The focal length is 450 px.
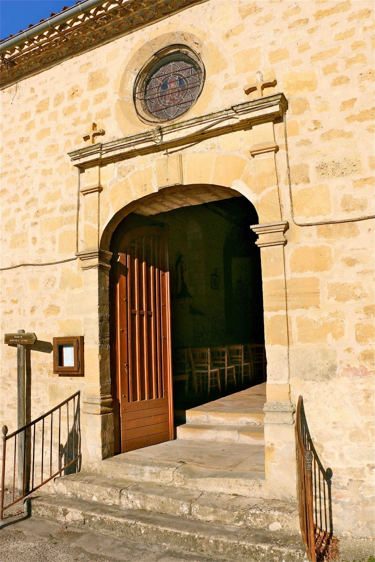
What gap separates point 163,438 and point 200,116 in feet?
12.0

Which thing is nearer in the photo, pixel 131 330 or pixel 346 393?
pixel 346 393

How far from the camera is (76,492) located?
4527 millimetres

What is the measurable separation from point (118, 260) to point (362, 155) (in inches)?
112

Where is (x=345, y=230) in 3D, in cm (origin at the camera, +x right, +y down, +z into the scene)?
(134, -43, 386)

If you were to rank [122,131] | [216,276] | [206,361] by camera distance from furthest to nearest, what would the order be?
[216,276], [206,361], [122,131]

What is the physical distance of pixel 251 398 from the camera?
688 centimetres

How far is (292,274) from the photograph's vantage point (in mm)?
4031

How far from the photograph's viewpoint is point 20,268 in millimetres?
5914

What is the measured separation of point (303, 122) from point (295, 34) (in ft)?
2.86

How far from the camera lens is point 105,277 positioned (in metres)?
5.16

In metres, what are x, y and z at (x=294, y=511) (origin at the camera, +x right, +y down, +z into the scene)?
(0.83, 1.80, 3.54)

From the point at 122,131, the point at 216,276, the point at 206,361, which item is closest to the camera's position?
the point at 122,131

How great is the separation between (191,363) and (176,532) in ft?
13.6

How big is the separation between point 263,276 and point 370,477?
1844 millimetres

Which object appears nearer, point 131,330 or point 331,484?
point 331,484

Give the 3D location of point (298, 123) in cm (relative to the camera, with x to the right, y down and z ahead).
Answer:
(101, -144, 414)

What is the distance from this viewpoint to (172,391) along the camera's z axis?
18.3 ft

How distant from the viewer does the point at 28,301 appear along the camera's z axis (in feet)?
19.0

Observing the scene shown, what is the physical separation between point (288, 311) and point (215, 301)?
623 centimetres

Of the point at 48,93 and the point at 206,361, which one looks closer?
the point at 48,93

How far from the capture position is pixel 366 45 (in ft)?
12.8

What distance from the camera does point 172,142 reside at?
471cm
